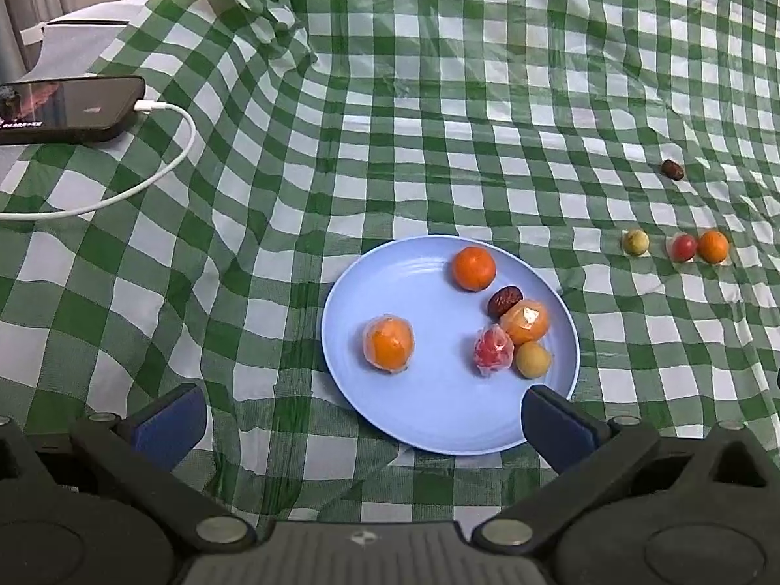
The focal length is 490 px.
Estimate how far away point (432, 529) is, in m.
0.06
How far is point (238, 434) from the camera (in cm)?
28.7
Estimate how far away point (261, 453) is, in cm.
29.4
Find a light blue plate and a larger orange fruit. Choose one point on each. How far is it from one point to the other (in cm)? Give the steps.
Light blue plate: pixel (441, 407), depth: about 33.4 cm
Larger orange fruit: pixel (387, 337), depth: about 33.3 cm
Difference across the image: about 6.5 cm
Depth difference = 33.4 - 33.3 = 0.1 cm
Total distance = sqrt(difference across the image^2 + depth difference^2) = sqrt(6.5^2 + 0.1^2) = 6.5 cm
